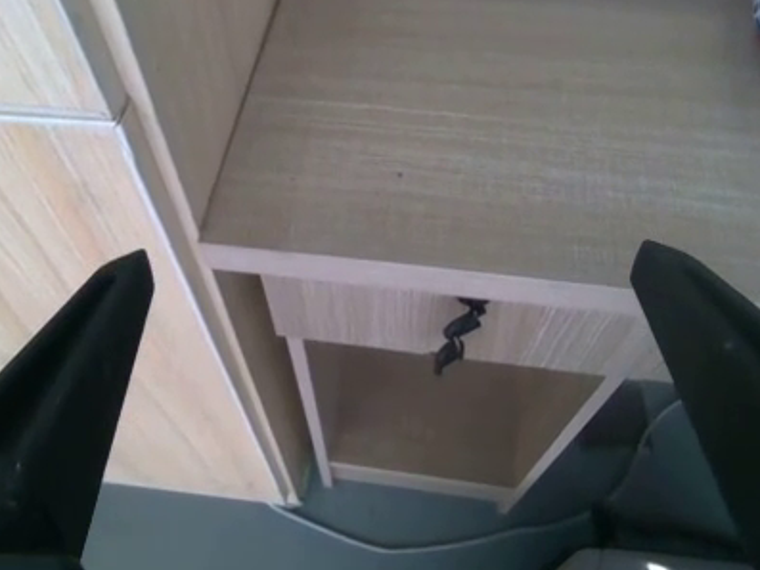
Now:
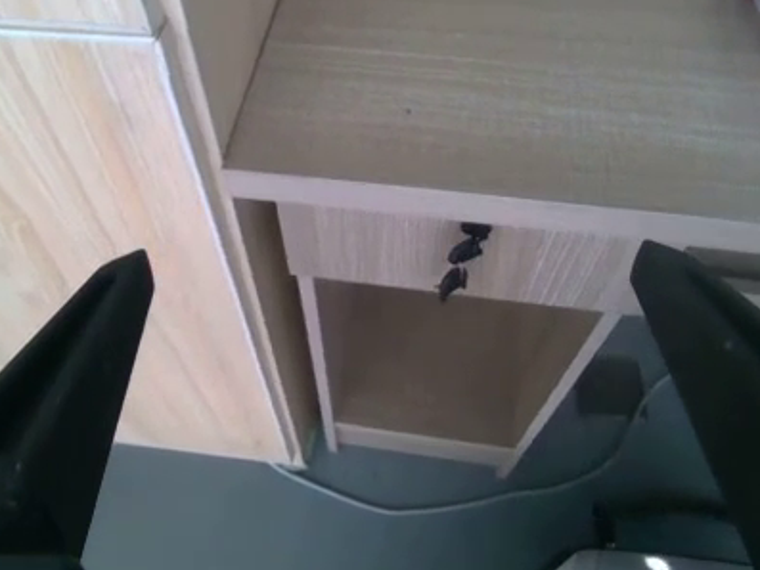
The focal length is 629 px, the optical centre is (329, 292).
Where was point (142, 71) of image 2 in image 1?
[104, 154]
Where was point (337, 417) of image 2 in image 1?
[332, 458]
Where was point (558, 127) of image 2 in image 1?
[560, 193]
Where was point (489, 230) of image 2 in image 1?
[486, 303]
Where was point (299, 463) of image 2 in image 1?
[293, 501]
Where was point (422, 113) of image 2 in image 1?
[414, 177]
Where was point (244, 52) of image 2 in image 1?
[222, 112]
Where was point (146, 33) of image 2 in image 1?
[105, 118]
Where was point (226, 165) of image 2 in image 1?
[204, 239]
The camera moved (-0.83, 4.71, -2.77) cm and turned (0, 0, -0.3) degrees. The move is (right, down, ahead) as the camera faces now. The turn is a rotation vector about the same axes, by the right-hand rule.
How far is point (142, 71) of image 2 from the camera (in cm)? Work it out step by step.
In image 1: (104, 154)
Lens distortion: small
With the camera's turn undone = (104, 154) rotated by (0, 0, 0.3) degrees = (105, 153)
Parallax in y = 153 - 71 = 82 px
Pixels from centre = 153 - 292 = -139 px
Depth = (focal length * move down - pixels from centre * move ahead) / parallax = (629 * 4.71 - (-139) * (-2.77)) / 82 = (2962.59 - 385.03) / 82 = 2577.56 / 82 = 31.4 cm
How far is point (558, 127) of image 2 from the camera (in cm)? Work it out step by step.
In image 1: (560, 193)
Lens distortion: small
With the camera's turn undone = (560, 193) rotated by (0, 0, 0.3) degrees = (561, 194)
Parallax in y = 194 - 127 = 67 px
Pixels from centre = 194 - 292 = -98 px
Depth = (focal length * move down - pixels from centre * move ahead) / parallax = (629 * 4.71 - (-98) * (-2.77)) / 67 = (2962.59 - 271.46) / 67 = 2691.13 / 67 = 40.2 cm
